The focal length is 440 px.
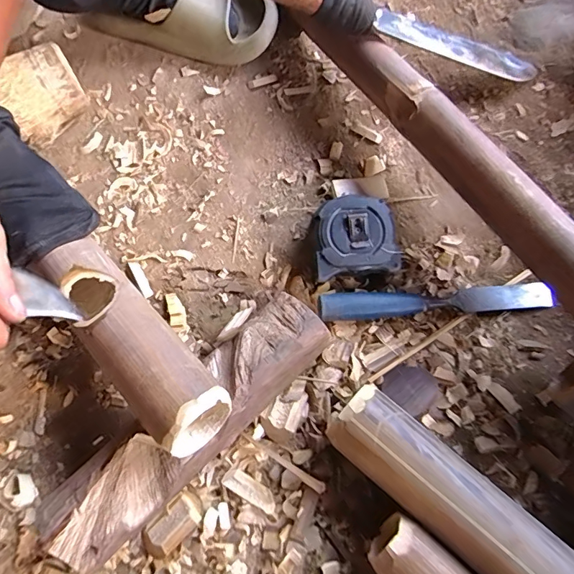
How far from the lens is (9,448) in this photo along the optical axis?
0.395 metres

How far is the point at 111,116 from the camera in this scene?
1.670 feet

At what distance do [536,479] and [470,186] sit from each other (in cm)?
26.0

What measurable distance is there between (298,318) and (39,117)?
0.349 m

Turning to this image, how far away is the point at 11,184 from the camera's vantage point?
0.379m

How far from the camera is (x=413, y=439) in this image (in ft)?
1.116

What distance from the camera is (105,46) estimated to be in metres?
0.542

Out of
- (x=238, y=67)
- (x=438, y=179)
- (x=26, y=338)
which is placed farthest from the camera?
(x=238, y=67)

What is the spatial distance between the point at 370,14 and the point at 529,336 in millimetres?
345

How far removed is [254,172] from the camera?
1.567 feet

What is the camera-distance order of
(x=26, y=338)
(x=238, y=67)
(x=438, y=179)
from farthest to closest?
(x=238, y=67) > (x=438, y=179) > (x=26, y=338)

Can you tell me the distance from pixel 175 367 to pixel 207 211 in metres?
0.199

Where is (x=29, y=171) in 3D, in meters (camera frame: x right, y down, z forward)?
(-0.229, -0.103, 0.389)

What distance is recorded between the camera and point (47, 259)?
37.7 cm

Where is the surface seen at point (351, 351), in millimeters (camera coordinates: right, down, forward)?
(62, 62, 419)

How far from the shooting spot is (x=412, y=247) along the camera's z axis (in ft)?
1.484

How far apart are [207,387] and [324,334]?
0.366 ft

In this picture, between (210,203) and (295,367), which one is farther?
(210,203)

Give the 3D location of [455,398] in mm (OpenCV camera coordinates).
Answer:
(157, 103, 406)

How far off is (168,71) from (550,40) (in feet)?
1.468

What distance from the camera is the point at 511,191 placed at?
1.186ft

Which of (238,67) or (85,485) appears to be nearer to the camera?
(85,485)

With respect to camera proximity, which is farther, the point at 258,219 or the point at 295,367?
the point at 258,219
